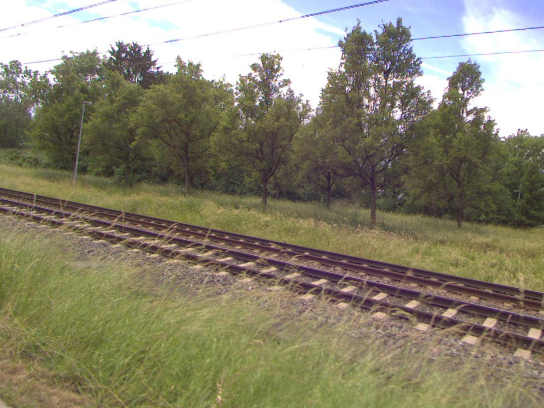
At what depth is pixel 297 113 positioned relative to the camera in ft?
88.8

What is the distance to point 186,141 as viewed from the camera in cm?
3128

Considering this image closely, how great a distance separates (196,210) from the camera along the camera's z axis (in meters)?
22.0

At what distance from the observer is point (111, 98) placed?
37.0 meters

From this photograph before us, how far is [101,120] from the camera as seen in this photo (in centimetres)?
3594

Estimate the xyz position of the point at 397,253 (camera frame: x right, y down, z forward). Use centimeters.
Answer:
(406, 154, 1362)

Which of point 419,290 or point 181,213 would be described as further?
point 181,213

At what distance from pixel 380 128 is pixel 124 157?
24.4m

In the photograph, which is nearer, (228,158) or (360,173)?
(360,173)

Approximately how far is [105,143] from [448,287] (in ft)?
106

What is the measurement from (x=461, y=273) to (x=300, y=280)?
6476 mm

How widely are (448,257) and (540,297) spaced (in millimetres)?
4961

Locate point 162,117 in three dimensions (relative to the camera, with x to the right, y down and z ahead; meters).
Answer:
(-6.99, -5.38, 29.31)

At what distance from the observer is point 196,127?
1369 inches

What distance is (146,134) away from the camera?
32005 mm

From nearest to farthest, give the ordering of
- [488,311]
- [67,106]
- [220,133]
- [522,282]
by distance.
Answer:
[488,311], [522,282], [220,133], [67,106]

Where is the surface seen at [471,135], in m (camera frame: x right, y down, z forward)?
(11.96, -3.99, 24.85)

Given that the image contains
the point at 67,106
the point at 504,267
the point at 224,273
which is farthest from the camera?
the point at 67,106

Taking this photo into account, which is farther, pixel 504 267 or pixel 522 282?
pixel 504 267

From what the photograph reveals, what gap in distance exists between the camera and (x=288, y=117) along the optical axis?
28.5 metres

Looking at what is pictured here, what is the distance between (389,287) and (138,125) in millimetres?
26370

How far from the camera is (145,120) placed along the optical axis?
103ft

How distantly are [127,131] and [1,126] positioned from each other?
35119 mm
